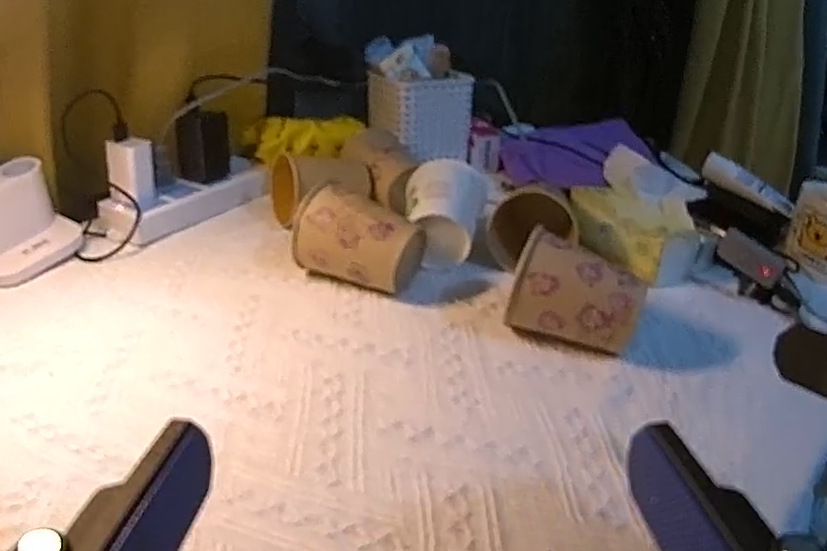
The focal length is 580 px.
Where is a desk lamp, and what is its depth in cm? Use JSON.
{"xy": [13, 226], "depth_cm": 41.9}
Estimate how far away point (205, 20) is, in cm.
50.0
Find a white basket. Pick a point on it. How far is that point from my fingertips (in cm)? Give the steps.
Where the fingertips would meet: at (413, 427), depth ≈ 13.1 cm
White basket: at (426, 116), depth ≈ 62.8 cm
Ahead = object depth − fingertip depth = 62.8 − 13.1 = 49.7 cm
Right of the fingertips ≈ 1.4 cm
Down from the fingertips ≈ -21.5 cm
Total distance = √(ahead² + right² + down²) = √(49.7² + 1.4² + (-21.5)²) = 54.2 cm
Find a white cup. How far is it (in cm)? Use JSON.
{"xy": [447, 192], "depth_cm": 46.5}
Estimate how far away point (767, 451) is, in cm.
29.2
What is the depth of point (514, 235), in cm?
48.7
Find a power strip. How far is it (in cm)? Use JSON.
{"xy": [185, 205], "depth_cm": 51.2}
